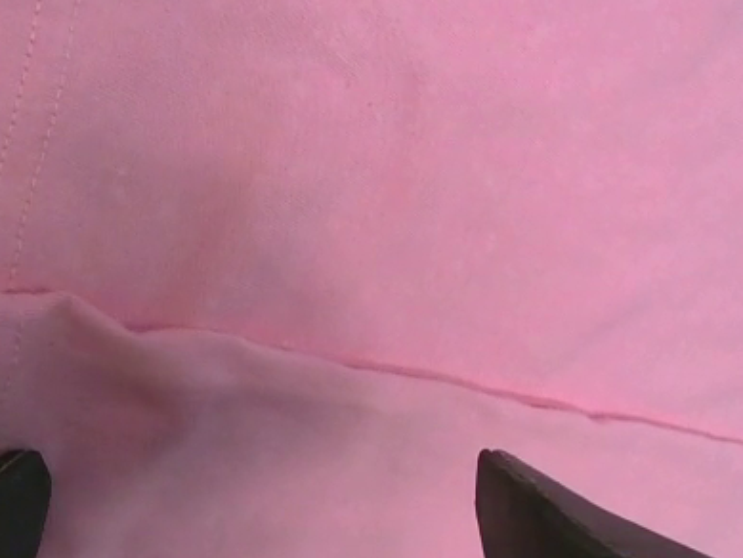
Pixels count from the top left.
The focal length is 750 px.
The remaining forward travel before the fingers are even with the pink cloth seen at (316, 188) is 5.0 cm.
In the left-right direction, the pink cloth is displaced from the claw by 1.3 cm to the right.
